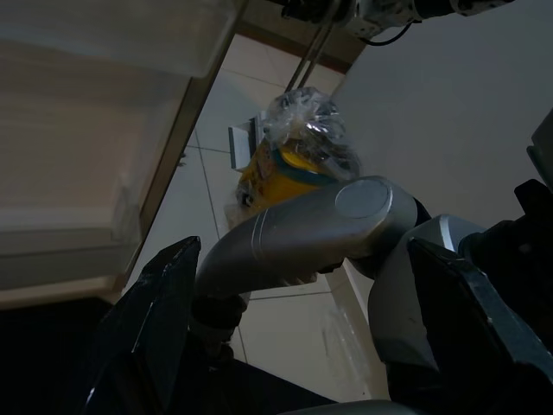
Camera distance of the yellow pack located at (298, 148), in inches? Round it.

Somewhere near 39 inches.

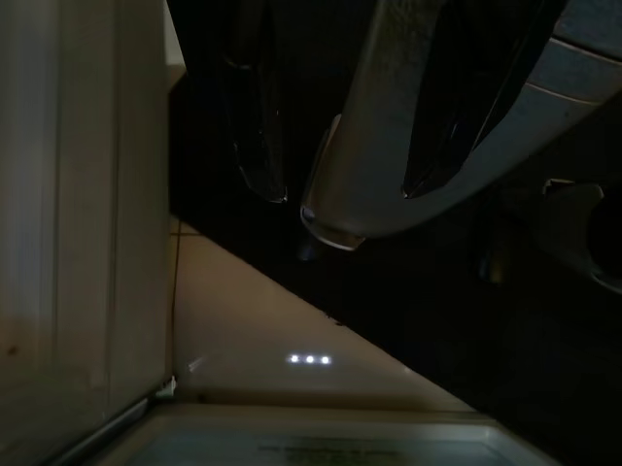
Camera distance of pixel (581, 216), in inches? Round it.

Somewhere near 14 inches.

